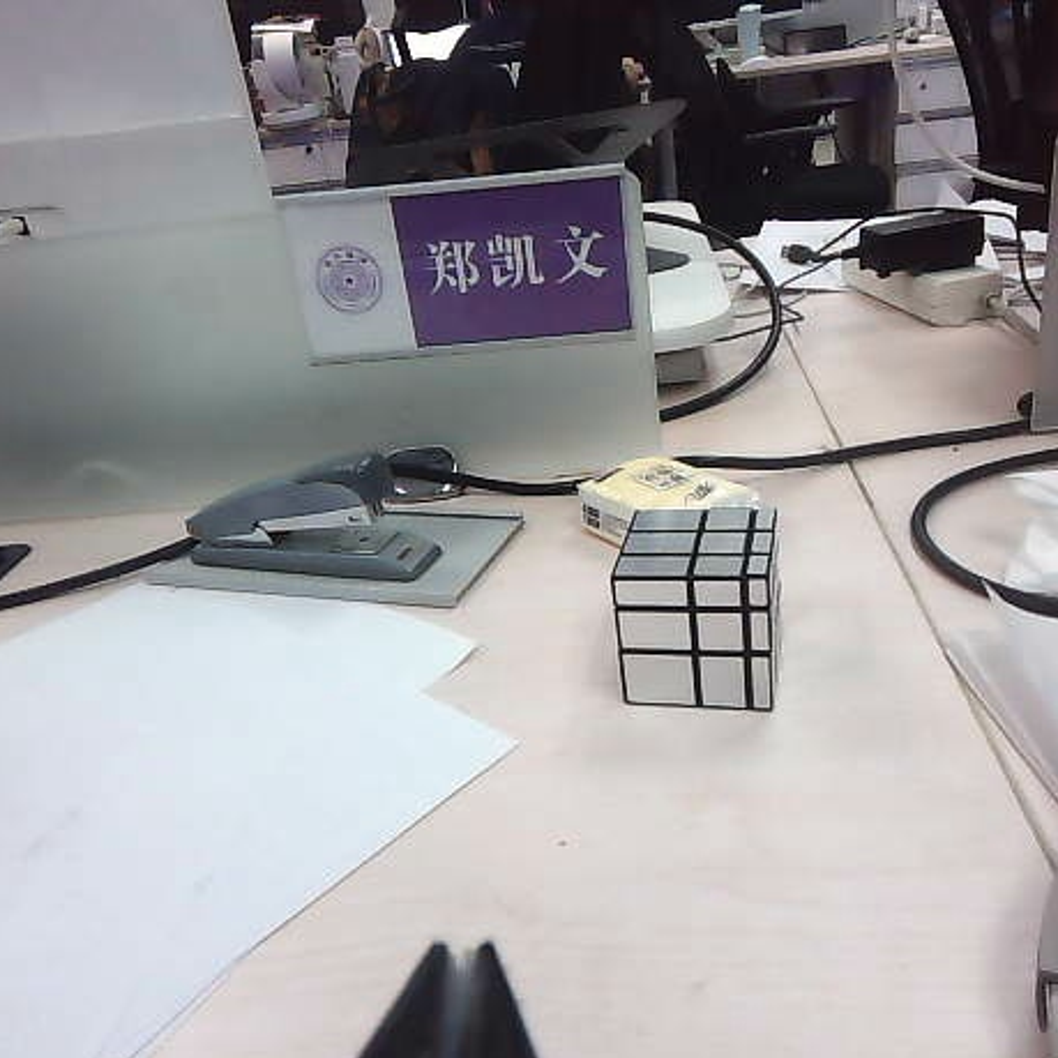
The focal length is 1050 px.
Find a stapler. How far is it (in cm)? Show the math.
Location: (310, 519)
Edges: (313, 469), (313, 575)
Apparent size = 575 − 469 = 106 px
Actual size ≈ 5.4 cm
Depth = focal length × actual size ÷ apparent size = 1050 × 5.4 ÷ 106 = 53.5 cm
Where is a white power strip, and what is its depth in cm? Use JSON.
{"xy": [950, 298], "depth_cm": 78.1}
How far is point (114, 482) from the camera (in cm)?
64.5
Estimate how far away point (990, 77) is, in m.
1.741
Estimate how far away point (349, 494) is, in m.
0.510
